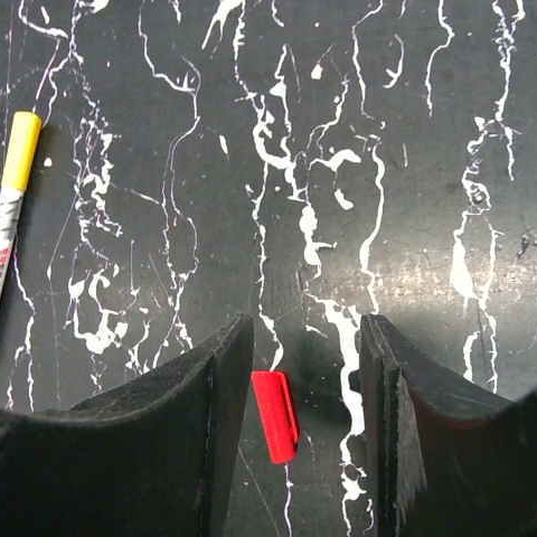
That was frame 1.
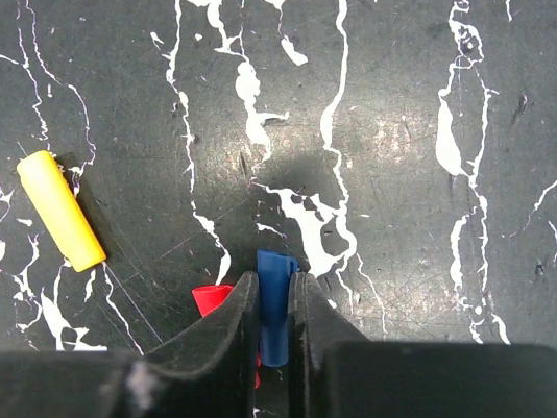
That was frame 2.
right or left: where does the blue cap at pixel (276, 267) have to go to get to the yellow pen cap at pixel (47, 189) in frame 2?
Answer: Left.
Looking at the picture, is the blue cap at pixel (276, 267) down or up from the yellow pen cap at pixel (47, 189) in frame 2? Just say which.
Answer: Down.
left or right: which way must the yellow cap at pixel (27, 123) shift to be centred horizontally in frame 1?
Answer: Right.
